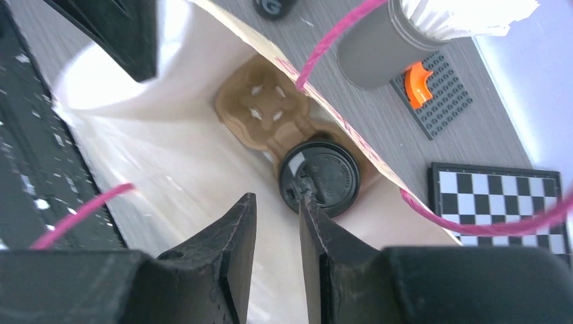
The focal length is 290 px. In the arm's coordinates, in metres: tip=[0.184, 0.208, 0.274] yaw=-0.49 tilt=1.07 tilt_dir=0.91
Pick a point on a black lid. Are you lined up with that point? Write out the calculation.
Black lid: at (319, 165)
Where the gripper would land, going straight down: (221, 209)
Gap right in the image ≈ 0.109 m
Gap up in the image ≈ 0.053 m
Image right, in the arm's axes = (cos(yaw), sin(yaw)) = (cos(-0.49), sin(-0.49)) = (0.882, -0.471)
Image up, in the arm's axes = (-sin(yaw), cos(yaw)) = (0.471, 0.882)
Move = gap right × image right + gap up × image up = 0.109 × (0.882, -0.471) + 0.053 × (0.471, 0.882) = (0.121, -0.005) m
Target = tip + move = (0.184, 0.208) + (0.121, -0.005) = (0.305, 0.203) m
Length of the move = √(0.121² + (-0.005)²) = 0.121 m
Lined up (within 0.02 m)? 0.121 ≥ 0.02, so no
